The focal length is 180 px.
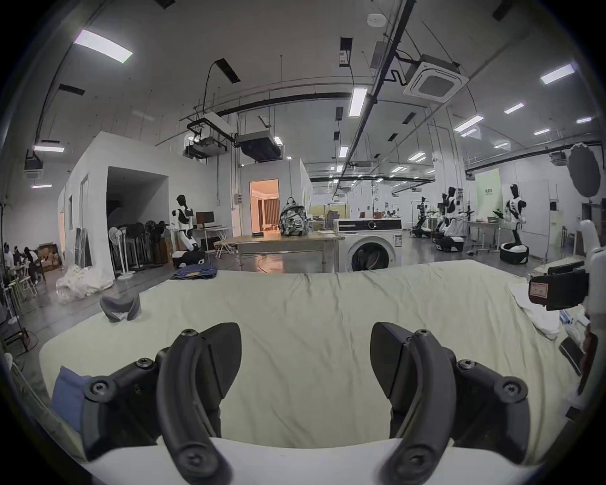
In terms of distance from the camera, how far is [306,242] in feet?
4.643

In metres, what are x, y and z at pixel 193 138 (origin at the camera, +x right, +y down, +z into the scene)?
(-3.556, -3.369, 4.471)

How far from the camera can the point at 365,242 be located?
1.471 metres

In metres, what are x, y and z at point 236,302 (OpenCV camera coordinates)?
(-0.256, 0.229, 0.641)

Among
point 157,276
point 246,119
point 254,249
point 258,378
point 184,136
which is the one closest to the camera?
point 258,378

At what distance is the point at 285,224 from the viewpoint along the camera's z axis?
1.505 m

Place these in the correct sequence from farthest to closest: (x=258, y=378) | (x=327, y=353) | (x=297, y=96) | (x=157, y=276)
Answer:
1. (x=297, y=96)
2. (x=157, y=276)
3. (x=327, y=353)
4. (x=258, y=378)

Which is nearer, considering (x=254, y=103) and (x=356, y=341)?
(x=356, y=341)

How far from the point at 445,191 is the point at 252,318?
717.2 cm

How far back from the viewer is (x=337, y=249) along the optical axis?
4.968 feet

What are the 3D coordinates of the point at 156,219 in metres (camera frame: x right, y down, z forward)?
(-4.112, -0.657, 3.931)

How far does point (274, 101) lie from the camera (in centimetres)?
334.1

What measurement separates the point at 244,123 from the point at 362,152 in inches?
207.28

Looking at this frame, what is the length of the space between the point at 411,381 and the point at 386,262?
5.271 ft

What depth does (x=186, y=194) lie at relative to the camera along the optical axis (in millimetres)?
4572

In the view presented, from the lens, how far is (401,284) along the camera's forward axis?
2.328 feet

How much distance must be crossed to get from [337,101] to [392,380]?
7.474 meters

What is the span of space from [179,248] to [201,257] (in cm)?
153.5

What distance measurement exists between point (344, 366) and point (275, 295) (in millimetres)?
434

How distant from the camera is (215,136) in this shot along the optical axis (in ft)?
16.587

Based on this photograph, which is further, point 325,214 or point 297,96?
point 325,214

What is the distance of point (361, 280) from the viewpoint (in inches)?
32.51

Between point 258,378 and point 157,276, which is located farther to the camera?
point 157,276
